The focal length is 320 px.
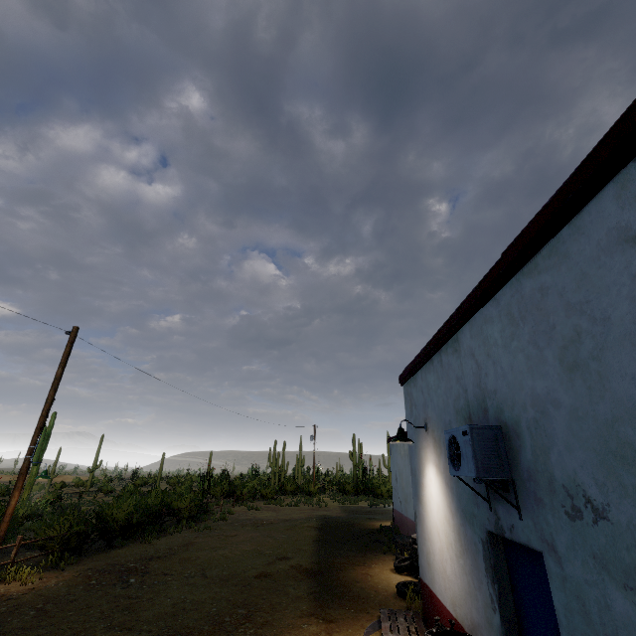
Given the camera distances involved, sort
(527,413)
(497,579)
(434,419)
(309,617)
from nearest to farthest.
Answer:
(527,413) < (497,579) < (434,419) < (309,617)

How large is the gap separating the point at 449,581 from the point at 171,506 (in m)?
18.2

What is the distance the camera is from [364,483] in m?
40.2

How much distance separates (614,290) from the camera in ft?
7.38

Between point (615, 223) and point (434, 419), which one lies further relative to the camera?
point (434, 419)

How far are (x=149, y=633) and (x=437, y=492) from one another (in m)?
5.81

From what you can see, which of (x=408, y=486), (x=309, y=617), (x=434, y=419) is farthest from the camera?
(x=408, y=486)

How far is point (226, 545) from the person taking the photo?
12.3m

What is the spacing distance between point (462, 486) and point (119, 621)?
7174 mm

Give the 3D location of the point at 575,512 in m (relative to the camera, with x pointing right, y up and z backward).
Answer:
(2.08, -1.57, -2.57)

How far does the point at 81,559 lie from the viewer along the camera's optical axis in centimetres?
1103

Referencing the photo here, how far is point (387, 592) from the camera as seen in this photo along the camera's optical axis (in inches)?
310

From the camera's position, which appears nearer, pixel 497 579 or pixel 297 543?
pixel 497 579

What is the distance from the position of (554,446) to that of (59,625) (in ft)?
30.1

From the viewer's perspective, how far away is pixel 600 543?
2.34 m

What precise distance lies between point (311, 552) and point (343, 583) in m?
3.24

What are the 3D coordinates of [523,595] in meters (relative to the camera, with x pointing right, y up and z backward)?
(2.26, -3.06, -3.51)

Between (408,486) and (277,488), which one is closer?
(408,486)

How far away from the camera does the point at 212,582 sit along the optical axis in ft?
27.2

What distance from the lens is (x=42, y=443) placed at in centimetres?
2664

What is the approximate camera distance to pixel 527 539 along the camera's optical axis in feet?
10.4

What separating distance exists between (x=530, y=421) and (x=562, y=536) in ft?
3.09

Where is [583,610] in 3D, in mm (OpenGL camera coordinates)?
(2074, -2283, -2480)
